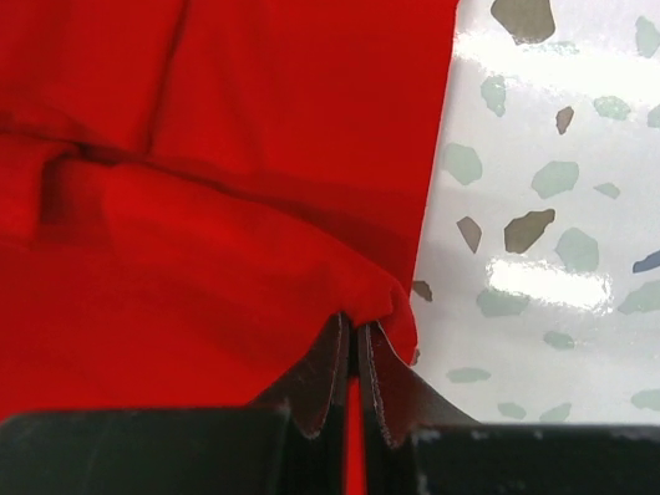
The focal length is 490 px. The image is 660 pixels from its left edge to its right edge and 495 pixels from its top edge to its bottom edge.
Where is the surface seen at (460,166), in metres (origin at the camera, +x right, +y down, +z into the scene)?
(0.045, -0.028, 0.169)

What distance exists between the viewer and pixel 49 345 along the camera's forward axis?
21.2 cm

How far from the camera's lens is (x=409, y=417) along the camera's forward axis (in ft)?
0.24

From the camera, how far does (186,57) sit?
0.17 metres

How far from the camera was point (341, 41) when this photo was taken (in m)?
0.16

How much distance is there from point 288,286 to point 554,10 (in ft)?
0.40

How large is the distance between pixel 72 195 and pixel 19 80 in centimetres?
4.2

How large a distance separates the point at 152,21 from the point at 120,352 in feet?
0.42

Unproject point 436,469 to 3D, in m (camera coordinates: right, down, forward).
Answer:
(0.007, 0.014, 0.031)

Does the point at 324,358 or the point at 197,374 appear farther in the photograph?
the point at 197,374

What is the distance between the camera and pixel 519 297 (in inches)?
7.01

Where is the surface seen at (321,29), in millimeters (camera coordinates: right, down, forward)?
(-2, -70, 160)

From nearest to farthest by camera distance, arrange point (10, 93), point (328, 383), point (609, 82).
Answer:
1. point (328, 383)
2. point (609, 82)
3. point (10, 93)

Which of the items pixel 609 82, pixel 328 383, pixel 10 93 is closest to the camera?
pixel 328 383

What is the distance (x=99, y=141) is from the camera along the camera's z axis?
17.6 cm

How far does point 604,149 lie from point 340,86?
9.0 centimetres

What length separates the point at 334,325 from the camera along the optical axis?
0.433ft

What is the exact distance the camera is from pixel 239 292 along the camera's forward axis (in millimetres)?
183

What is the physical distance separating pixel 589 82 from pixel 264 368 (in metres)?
0.15

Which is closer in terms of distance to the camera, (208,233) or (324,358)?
(324,358)

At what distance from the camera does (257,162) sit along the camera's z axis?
17.2cm

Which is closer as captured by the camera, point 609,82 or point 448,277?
point 609,82

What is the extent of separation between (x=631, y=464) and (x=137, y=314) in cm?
19.6
